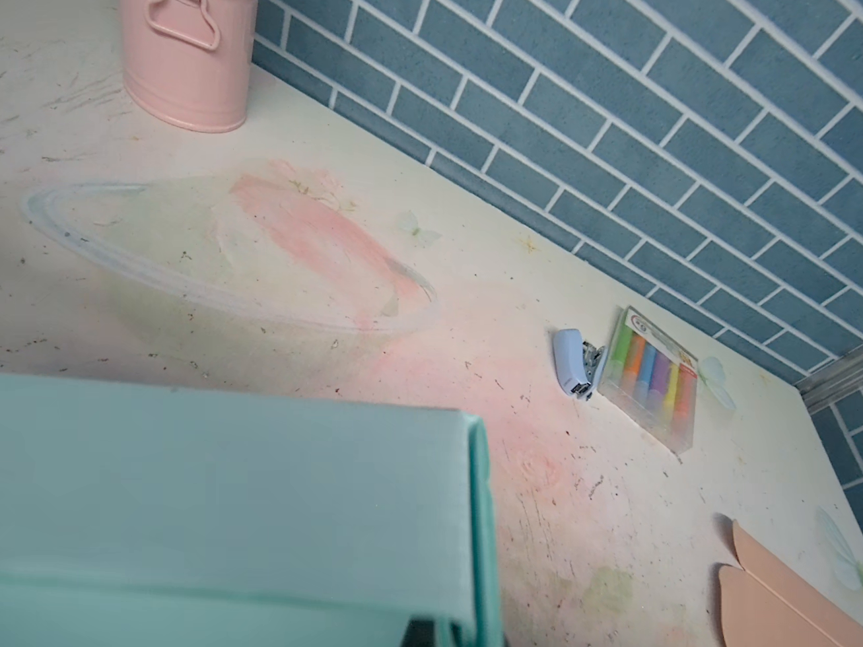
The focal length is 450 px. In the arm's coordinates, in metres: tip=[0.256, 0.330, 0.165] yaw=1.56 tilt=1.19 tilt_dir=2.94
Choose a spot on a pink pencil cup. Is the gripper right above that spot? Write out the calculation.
Pink pencil cup: at (189, 0)
Where the gripper would land: (443, 625)
Error right in the image ~ -0.164 m
Error up in the image ~ 0.361 m
Image right, in the arm's axes = (cos(yaw), sin(yaw)) = (cos(1.56), sin(1.56)) = (0.011, 1.000)
Image up, in the arm's axes = (-sin(yaw), cos(yaw)) = (-1.000, 0.011)
Move = error right * image right + error up * image up = -0.164 * (0.011, 1.000) + 0.361 * (-1.000, 0.011) = (-0.363, -0.160) m
New position = tip + move = (0.256, 0.330) + (-0.363, -0.160) = (-0.107, 0.170) m
Distance to move = sqrt((-0.363)**2 + (-0.160)**2) = 0.397 m
Lined up (within 0.02 m)? 0.397 >= 0.02, so no
